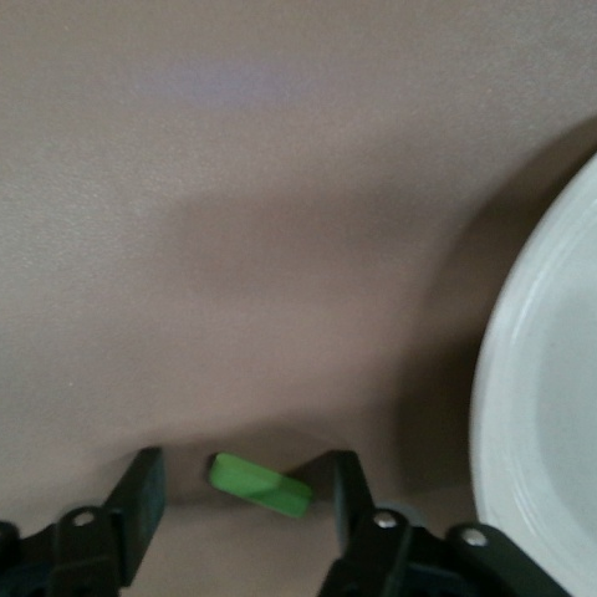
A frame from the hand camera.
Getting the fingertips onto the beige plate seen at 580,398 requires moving 3.9 inches right, 1.3 inches up and 0.7 inches back.
